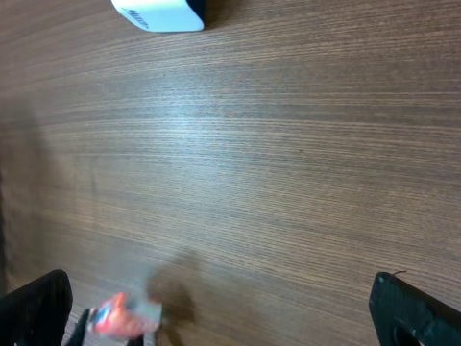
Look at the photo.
Move the end effector until it points at the white scanner — how far in each direction, sideways and vertical, in cm? Number only. Positive means right and down.
-6.2, -8.5
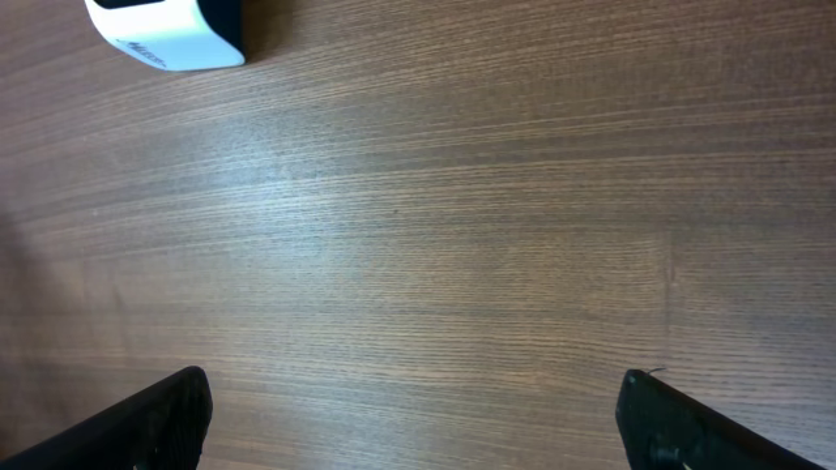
Move the end effector until it points at the white scanner — how far in each direction, sideways and vertical, in cm? Number only. Positive means right and down.
-15.8, -7.6
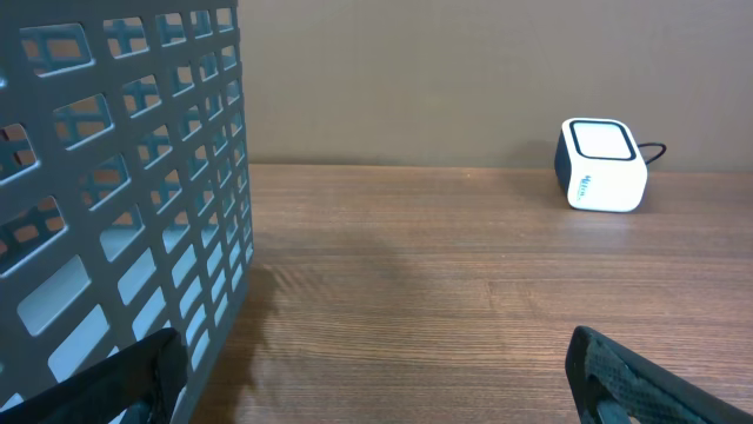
Move the end effector until it points at the basket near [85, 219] — how far in each direction, sideways and vertical, in cm? Number only. Count right and down as positive.
-10.0, -1.2
